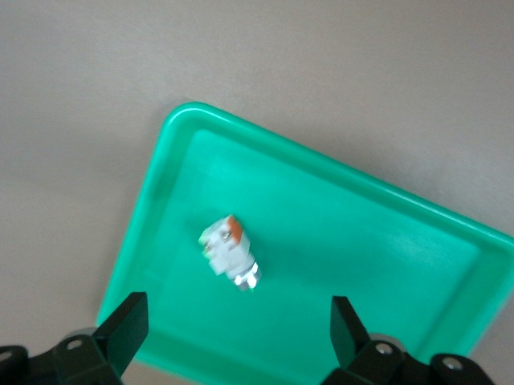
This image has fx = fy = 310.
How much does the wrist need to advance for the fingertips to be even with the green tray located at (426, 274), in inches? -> around 5.3 in
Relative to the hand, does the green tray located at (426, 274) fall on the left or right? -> right
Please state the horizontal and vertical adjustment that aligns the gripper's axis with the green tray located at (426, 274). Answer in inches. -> right by 6.8 in, down by 1.0 in
